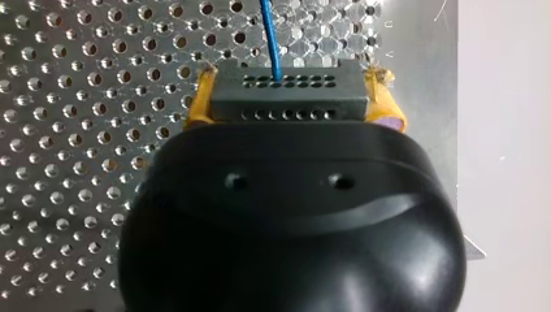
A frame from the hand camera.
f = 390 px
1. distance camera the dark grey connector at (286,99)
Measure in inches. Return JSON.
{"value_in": 4.6}
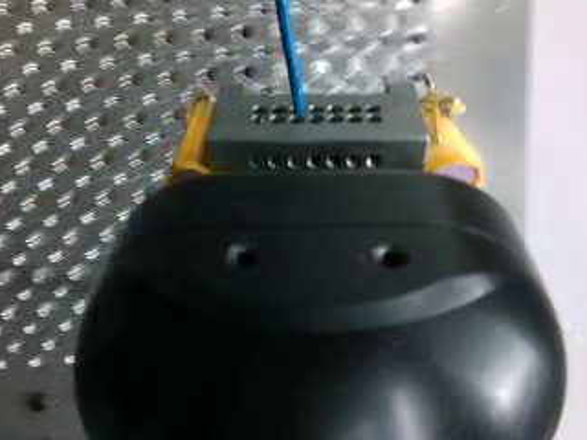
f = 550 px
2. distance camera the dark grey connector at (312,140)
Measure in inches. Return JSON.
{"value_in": 4.6}
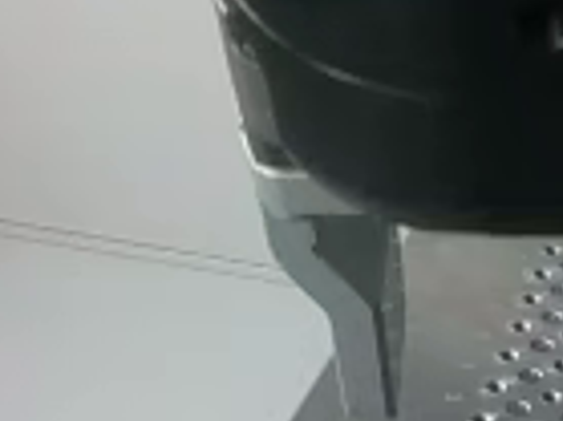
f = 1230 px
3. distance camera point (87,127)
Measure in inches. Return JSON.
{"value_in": 70.2}
